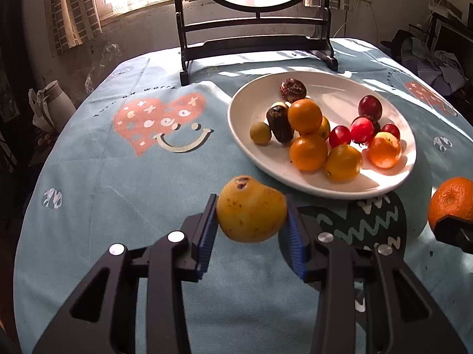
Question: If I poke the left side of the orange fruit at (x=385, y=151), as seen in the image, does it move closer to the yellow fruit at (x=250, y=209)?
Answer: No.

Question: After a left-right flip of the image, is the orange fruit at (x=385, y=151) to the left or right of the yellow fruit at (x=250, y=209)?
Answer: Left.

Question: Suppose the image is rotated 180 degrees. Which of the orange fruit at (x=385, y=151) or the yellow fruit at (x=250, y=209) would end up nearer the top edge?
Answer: The yellow fruit.

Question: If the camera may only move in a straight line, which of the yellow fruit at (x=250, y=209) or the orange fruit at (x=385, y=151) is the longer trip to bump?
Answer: The orange fruit.

